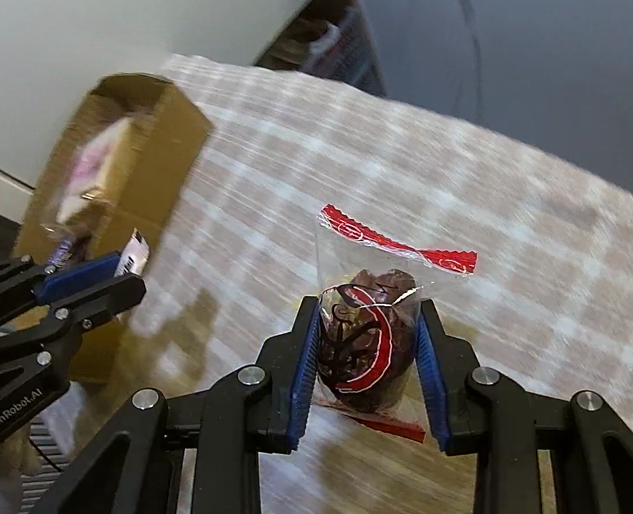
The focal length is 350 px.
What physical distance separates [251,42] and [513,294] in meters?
0.491

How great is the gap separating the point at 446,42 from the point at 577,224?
59.5 cm

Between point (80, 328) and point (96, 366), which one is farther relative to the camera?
point (96, 366)

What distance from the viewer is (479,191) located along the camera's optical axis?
0.618 feet

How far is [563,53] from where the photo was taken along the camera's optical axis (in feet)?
1.352

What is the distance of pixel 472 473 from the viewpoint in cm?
15.4

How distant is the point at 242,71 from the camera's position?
288 millimetres

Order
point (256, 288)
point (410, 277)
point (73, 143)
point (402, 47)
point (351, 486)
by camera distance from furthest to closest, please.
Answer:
point (402, 47), point (73, 143), point (256, 288), point (351, 486), point (410, 277)

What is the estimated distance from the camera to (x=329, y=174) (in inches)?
8.96

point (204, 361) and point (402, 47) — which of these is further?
point (402, 47)

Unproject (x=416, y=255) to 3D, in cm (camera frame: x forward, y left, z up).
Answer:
(10.9, -3.2, 0.0)

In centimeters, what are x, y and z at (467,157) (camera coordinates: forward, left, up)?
(19.5, -9.1, 6.0)

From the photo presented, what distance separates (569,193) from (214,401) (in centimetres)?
20.5

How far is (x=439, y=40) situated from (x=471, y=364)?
0.711 metres

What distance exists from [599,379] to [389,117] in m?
0.213

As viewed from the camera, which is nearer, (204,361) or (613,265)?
(613,265)

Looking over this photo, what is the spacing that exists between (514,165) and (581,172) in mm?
45

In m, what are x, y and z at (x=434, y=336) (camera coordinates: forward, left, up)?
(0.094, -0.032, -0.023)

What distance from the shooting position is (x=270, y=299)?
0.222m

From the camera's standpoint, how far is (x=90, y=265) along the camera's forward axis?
16.5 cm

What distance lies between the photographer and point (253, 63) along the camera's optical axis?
48.3cm

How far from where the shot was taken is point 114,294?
6.02 inches

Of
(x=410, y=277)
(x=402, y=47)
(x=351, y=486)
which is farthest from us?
(x=402, y=47)
